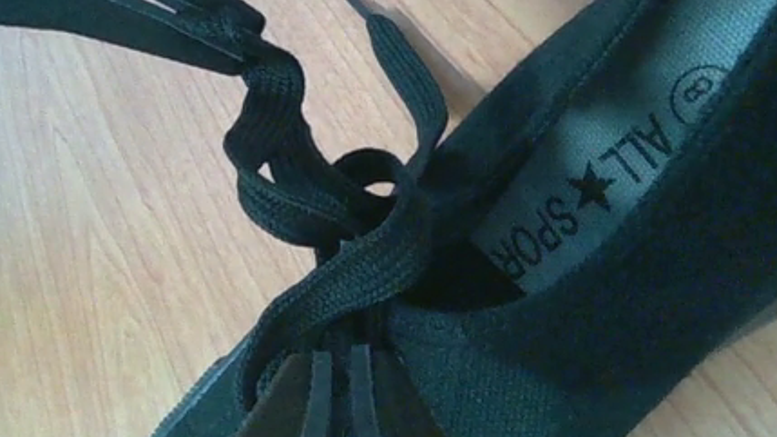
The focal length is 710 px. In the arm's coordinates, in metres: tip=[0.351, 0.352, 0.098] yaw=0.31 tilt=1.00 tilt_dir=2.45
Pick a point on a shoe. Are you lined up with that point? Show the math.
Shoe: pixel (685, 164)
Where the gripper would land if it went straight down: (458, 389)
Error right in the picture: about 0.041 m
Error up in the picture: about 0.030 m
Picture right, in the arm's axes = (cos(yaw), sin(yaw)) = (cos(0.31), sin(0.31)) = (0.952, 0.305)
Picture up, in the arm's axes = (-sin(yaw), cos(yaw)) = (-0.305, 0.952)
Move = error right * picture right + error up * picture up = 0.041 * (0.952, 0.305) + 0.030 * (-0.305, 0.952) = (0.030, 0.041) m
Target = tip + move = (0.351, 0.352) + (0.030, 0.041) = (0.381, 0.393) m
Distance to move = sqrt(0.030^2 + 0.041^2) = 0.051 m
Lined up (within 0.02 m)? 0.051 >= 0.02, so no
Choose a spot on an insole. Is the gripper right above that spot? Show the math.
Insole: pixel (602, 156)
Where the gripper would land if it went straight down: (458, 389)
Error right in the picture: about 0.017 m
Error up in the picture: about 0.045 m
Picture right, in the arm's axes = (cos(yaw), sin(yaw)) = (cos(0.31), sin(0.31)) = (0.952, 0.305)
Picture up, in the arm's axes = (-sin(yaw), cos(yaw)) = (-0.305, 0.952)
Move = error right * picture right + error up * picture up = 0.017 * (0.952, 0.305) + 0.045 * (-0.305, 0.952) = (0.002, 0.048) m
Target = tip + move = (0.351, 0.352) + (0.002, 0.048) = (0.353, 0.400) m
Distance to move = sqrt(0.002^2 + 0.048^2) = 0.048 m
Lined up (within 0.02 m)? 0.048 >= 0.02, so no
